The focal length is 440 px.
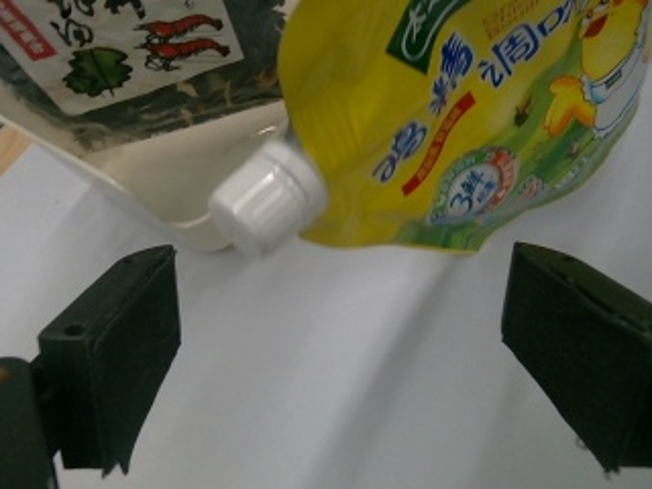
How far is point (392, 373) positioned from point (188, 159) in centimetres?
19.5

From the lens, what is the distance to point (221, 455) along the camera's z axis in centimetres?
22.0

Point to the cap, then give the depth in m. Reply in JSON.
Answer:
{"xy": [265, 198], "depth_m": 0.093}

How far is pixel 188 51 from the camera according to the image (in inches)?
8.41

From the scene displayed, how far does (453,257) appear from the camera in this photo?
253 mm

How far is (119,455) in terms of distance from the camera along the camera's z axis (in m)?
0.070

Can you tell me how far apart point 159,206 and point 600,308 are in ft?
0.867

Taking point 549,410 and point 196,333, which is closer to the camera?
point 549,410

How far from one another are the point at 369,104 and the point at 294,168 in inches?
1.02

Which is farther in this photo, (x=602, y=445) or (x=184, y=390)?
(x=184, y=390)

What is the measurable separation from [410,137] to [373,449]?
157 mm

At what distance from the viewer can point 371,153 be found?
115 mm

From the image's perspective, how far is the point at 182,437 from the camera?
22.6 cm

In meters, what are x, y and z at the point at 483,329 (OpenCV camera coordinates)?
(0.081, 0.044, 0.234)

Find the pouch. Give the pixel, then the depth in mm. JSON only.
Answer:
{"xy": [477, 104], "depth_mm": 140}

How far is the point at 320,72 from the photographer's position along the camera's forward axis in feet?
0.314

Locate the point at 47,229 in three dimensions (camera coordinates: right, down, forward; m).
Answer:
(-0.195, -0.011, 0.295)

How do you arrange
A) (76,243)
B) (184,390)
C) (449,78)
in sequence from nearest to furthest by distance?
(449,78)
(184,390)
(76,243)

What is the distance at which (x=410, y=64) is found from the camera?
11.2 cm
